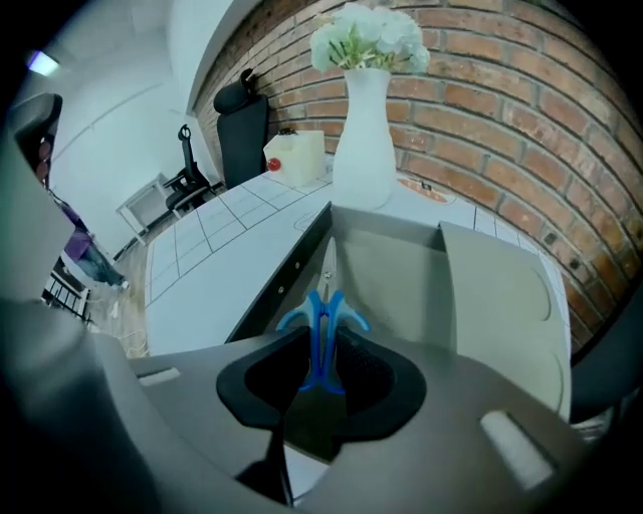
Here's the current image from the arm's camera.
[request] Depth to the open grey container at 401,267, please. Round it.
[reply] About 17 cm from the camera.
